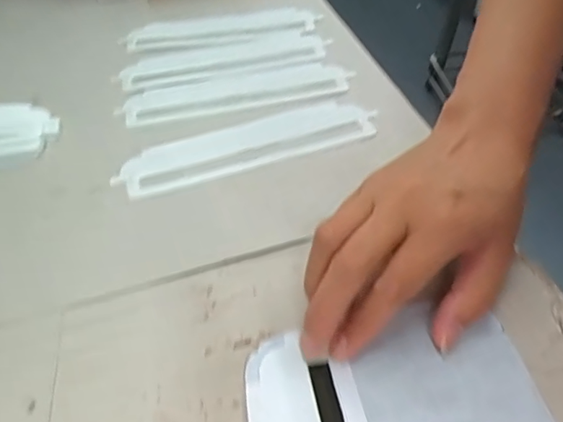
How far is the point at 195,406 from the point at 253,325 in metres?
0.049

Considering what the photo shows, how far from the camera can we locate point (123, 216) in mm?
348

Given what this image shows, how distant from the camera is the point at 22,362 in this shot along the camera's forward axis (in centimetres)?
27.8

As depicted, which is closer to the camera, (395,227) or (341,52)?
(395,227)

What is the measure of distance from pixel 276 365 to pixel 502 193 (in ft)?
0.462

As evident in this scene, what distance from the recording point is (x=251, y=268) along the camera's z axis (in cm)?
30.7

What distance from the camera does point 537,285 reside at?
0.280 metres

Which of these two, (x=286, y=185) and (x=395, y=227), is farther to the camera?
(x=286, y=185)

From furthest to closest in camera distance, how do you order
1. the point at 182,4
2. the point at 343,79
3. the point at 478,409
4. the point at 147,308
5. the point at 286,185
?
the point at 182,4
the point at 343,79
the point at 286,185
the point at 147,308
the point at 478,409

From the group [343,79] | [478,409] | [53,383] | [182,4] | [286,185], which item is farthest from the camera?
[182,4]

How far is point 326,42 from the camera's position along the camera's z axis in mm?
472

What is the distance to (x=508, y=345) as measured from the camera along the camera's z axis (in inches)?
10.22

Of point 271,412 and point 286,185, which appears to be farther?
point 286,185

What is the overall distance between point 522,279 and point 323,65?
248 millimetres

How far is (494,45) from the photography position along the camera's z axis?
30.7cm

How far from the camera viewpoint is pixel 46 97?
0.765 meters

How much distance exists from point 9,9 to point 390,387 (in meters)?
0.599

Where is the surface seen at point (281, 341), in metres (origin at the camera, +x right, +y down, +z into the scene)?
(0.000, 0.066, 0.271)

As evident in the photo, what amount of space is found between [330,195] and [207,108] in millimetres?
125

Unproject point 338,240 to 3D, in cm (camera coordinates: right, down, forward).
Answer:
(2.7, 1.4, 25.5)

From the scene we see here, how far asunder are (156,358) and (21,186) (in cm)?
18.1

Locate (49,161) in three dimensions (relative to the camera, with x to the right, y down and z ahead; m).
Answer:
(-0.167, -0.036, 0.383)

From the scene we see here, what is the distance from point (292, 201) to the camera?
1.194 feet
